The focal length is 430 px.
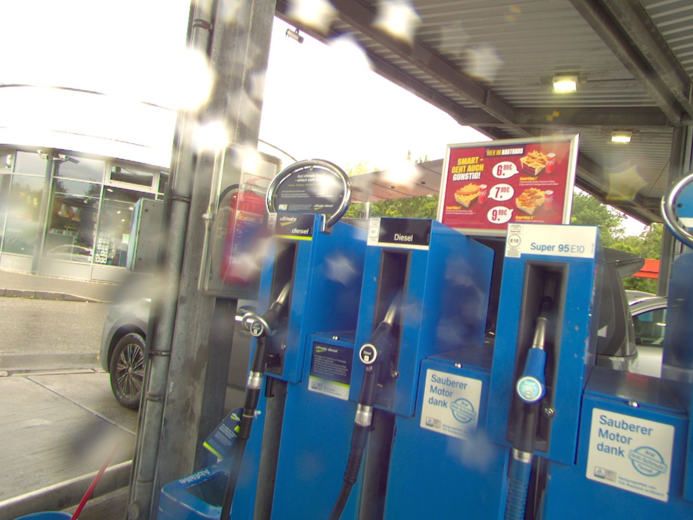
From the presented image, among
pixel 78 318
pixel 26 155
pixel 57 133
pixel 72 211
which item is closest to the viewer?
pixel 78 318

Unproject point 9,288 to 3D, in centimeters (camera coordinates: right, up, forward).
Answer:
(-728, -61, 970)

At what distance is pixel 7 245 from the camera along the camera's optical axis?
1402cm

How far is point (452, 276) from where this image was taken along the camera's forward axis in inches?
50.9

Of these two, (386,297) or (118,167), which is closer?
(386,297)

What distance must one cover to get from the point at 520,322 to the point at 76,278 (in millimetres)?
14471

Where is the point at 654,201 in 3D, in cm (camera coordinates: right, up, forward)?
(1000, 182, 1338)

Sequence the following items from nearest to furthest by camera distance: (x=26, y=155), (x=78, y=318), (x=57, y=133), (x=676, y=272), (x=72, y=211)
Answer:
(x=676, y=272)
(x=78, y=318)
(x=57, y=133)
(x=26, y=155)
(x=72, y=211)

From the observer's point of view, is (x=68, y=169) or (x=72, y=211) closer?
(x=68, y=169)

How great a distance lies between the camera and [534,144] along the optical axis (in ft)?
4.37

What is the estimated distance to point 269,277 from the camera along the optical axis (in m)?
1.96

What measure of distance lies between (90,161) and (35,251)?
3.18m

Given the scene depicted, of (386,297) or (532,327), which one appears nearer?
(386,297)

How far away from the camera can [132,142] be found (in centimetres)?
1337

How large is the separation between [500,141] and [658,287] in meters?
0.64

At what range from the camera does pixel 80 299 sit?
10.1 metres

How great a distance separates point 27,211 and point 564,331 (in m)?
22.0

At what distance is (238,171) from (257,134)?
20 centimetres

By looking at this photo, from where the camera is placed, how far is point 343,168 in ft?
4.62

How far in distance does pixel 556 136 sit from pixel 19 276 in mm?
14290

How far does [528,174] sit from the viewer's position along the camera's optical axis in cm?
126

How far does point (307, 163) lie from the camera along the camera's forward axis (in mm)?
1497

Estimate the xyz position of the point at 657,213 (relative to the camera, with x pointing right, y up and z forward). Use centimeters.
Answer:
(1087, 155, 1439)
